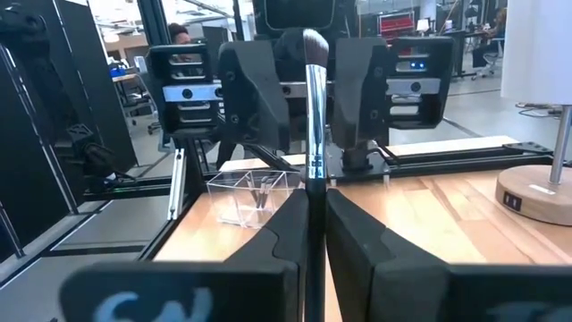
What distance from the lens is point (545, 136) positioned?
249.5cm

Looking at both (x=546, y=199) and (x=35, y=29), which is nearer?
(x=546, y=199)

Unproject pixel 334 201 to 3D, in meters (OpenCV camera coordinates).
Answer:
(0.017, 0.013, 0.095)

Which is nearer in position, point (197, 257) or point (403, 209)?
point (197, 257)

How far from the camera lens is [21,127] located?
2.081 m

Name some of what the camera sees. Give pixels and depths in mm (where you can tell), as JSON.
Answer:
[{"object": "clear cup", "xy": [255, 192]}, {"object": "brush", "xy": [314, 107], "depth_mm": 103}]

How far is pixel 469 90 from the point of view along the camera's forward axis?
4231 millimetres

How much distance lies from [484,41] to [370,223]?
5264mm

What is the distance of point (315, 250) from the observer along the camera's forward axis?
0.327 ft

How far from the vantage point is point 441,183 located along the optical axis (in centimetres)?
55.8

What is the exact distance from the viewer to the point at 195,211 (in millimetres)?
590

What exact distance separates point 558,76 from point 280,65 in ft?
1.258

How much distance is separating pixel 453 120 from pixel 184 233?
3.486 m

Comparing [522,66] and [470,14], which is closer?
[522,66]

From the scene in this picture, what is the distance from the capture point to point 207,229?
0.519 m

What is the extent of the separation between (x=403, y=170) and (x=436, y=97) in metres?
0.451

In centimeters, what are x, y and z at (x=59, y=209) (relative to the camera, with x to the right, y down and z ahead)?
(-184.5, 38.5, 237.3)

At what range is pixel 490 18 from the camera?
401.2 centimetres
